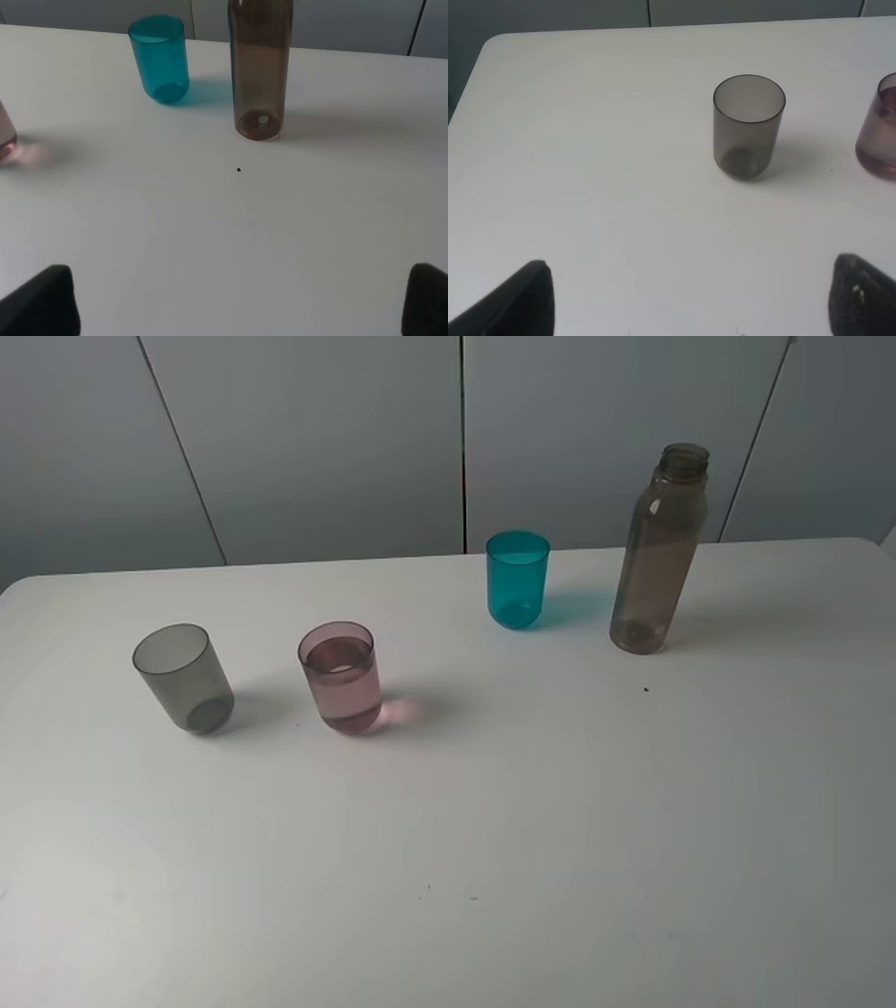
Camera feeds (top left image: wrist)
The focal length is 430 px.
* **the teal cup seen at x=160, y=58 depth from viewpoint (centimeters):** 53.7
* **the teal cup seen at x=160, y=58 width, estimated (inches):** 2.5
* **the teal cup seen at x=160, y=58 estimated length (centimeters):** 11.4
